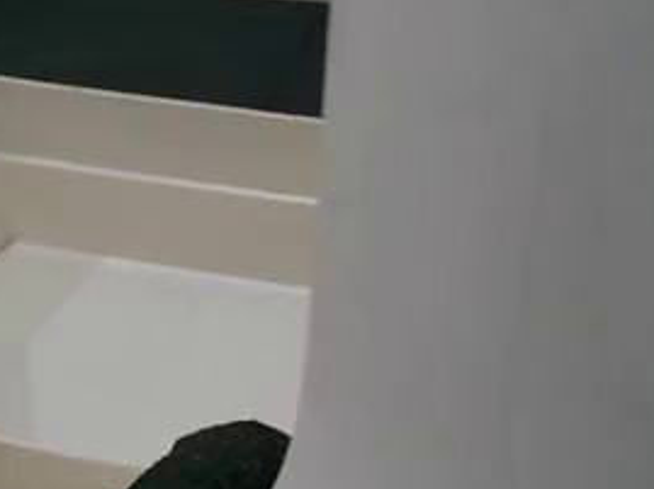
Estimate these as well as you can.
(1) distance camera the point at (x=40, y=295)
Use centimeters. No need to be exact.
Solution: 33 cm
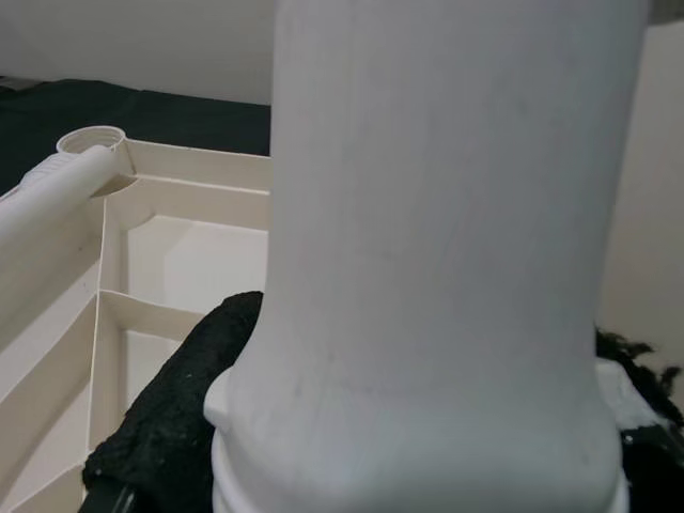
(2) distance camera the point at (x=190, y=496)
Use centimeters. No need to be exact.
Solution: 6 cm
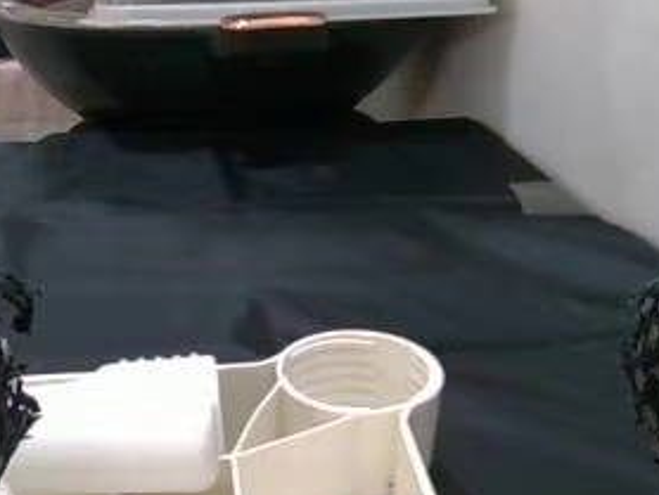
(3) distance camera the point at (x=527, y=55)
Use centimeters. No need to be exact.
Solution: 61 cm
